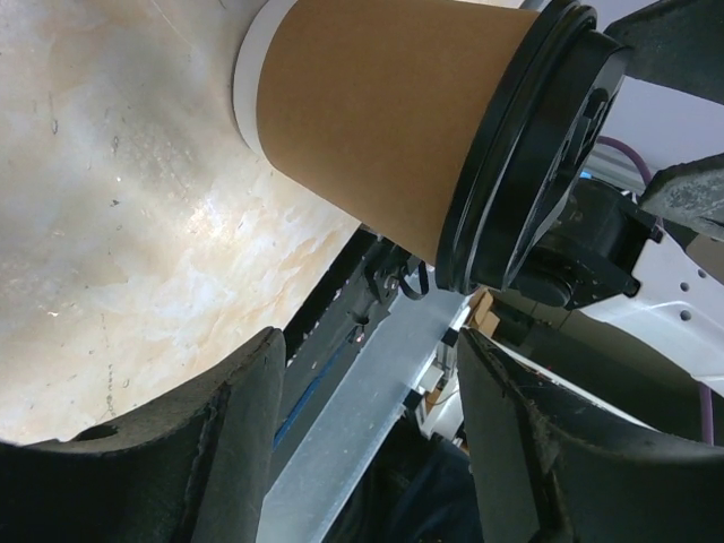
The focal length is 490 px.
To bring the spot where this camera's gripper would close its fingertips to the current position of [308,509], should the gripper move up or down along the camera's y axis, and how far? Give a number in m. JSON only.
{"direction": "down", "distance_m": 0.254}

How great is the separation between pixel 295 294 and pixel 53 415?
13.8 centimetres

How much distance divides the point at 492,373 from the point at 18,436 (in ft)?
0.483

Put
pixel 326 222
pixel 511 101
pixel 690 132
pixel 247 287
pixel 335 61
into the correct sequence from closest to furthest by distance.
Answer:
pixel 511 101, pixel 335 61, pixel 247 287, pixel 326 222, pixel 690 132

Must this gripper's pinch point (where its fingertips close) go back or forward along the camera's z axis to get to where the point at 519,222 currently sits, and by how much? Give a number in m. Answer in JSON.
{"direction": "back", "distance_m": 0.031}

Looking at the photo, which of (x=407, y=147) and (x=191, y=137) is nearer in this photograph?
(x=407, y=147)

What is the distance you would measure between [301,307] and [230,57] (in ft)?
0.598

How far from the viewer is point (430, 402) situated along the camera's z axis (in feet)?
3.181

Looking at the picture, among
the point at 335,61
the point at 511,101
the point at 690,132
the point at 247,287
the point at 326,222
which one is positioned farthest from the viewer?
the point at 690,132

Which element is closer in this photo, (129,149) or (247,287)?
(129,149)

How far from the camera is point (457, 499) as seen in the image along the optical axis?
1.119 metres

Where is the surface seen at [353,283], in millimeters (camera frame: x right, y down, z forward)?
(-6, 8, 346)

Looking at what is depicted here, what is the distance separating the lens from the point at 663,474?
1.77 inches

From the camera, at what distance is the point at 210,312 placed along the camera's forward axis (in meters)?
0.213

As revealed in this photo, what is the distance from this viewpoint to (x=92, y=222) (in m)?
0.138

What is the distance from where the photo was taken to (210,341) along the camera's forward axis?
224mm

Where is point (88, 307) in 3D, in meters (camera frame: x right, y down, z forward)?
(-0.085, 0.011, 0.152)

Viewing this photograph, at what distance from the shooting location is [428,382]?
89.5 cm

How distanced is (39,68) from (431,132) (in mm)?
90

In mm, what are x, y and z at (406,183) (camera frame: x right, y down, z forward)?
(12, -23, 129)

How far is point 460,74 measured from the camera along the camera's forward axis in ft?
0.394

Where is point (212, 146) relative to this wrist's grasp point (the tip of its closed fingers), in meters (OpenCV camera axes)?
(-0.052, -0.061, 0.015)

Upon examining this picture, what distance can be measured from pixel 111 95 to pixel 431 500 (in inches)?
45.78

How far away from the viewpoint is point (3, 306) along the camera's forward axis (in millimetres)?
128

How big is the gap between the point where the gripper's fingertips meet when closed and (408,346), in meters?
0.468

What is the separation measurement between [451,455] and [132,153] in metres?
1.099

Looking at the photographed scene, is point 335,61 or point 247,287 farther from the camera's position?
point 247,287
